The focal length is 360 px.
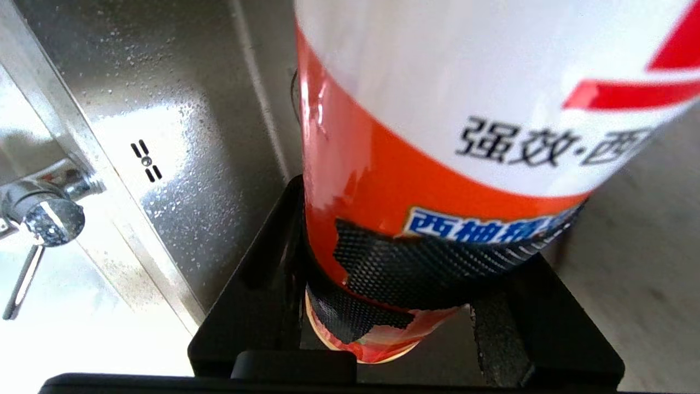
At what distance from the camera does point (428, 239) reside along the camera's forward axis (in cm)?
6.6

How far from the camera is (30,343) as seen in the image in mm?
434

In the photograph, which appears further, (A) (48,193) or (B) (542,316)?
(A) (48,193)

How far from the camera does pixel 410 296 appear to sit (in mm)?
82

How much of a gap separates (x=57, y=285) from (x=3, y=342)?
2.99 inches

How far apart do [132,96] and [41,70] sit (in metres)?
0.073

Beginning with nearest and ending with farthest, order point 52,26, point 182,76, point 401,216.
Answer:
1. point 401,216
2. point 52,26
3. point 182,76

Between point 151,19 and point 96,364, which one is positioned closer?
point 151,19

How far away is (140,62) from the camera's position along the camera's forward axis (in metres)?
0.368

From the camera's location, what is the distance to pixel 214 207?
478 mm

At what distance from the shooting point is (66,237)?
1.068 feet

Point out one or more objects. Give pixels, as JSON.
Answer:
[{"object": "detergent bottle", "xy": [465, 136]}]

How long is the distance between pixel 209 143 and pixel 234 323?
414 millimetres

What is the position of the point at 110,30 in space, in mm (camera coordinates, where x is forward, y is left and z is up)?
(344, 237, 166)

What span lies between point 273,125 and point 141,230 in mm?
219

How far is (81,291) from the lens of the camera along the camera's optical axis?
0.468 meters

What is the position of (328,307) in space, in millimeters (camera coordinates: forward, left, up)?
(105, 7, -31)

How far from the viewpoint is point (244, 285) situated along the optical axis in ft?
0.284
